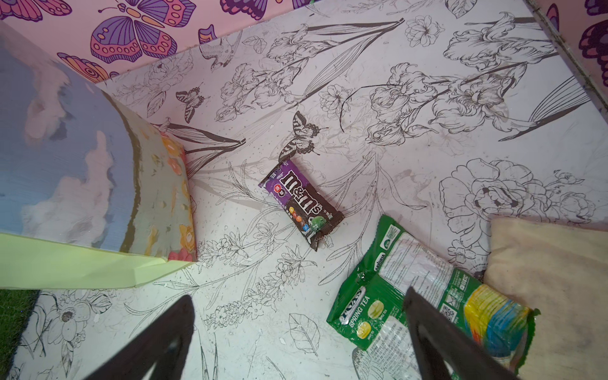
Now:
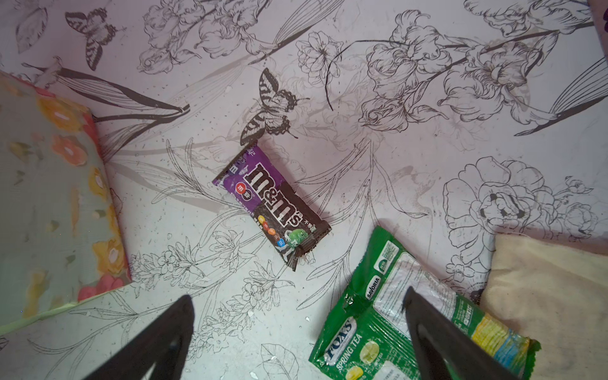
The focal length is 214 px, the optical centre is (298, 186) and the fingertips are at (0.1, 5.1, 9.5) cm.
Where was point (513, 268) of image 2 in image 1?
[508, 246]
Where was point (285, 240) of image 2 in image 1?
[309, 225]
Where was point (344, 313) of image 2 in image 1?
[356, 285]
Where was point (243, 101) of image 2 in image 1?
[281, 133]
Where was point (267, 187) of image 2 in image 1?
[296, 186]
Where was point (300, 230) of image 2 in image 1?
[320, 217]
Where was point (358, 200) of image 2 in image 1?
[367, 197]
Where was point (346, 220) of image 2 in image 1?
[358, 213]
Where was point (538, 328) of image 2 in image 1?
[545, 304]
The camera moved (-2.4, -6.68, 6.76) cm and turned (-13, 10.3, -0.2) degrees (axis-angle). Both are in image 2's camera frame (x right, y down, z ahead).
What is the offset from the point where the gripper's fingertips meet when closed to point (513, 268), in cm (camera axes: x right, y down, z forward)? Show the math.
In image 1: (508, 246)
Lens distortion: small
Without the rotation = (508, 246) rotated by (13, -10.3, 0.2) degrees = (438, 192)
Disparity in y = 192 - 268 = -76 px
Pixels from centre = 192 - 186 = 6 px
Depth = (focal length × move down - pixels from centre × move ahead) / disparity = (214 × (-6.68) - 6 × 6.76) / (-76) = (-1429.52 - 40.56) / (-76) = -1470.08 / (-76) = 19.3 cm
Right of the camera ≈ 19.5 cm
Down from the camera ≈ 6.9 cm
Offset = (right, down, depth) - fingertips = (19.5, 6.9, 19.3) - (0.1, 5.1, 9.5) = (19.4, 1.8, 9.8) cm
Between the fingers? no
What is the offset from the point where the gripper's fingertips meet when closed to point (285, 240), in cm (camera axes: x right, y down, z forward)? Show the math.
In image 1: (309, 225)
Lens distortion: small
Without the rotation = (309, 225) rotated by (13, -10.3, 0.2) degrees = (270, 176)
Disparity in y = 176 - 240 = -64 px
Pixels from centre = 176 - 186 = -10 px
Depth = (focal length × move down - pixels from centre × move ahead) / disparity = (214 × (-6.68) - (-10) × 6.76) / (-64) = (-1429.52 - (-67.6)) / (-64) = -1361.92 / (-64) = 21.3 cm
Right of the camera ≈ -1.3 cm
Down from the camera ≈ 5.0 cm
Offset = (right, down, depth) - fingertips = (-1.3, 5.0, 21.3) - (0.1, 5.1, 9.5) = (-1.4, -0.1, 11.8) cm
Between the fingers? no
